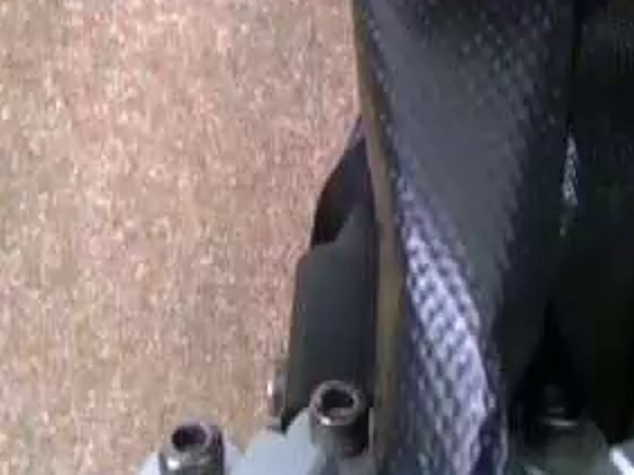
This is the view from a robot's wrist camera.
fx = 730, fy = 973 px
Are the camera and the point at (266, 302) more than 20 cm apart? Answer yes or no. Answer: Yes
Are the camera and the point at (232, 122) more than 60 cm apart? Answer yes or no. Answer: No
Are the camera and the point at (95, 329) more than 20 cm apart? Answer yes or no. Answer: Yes
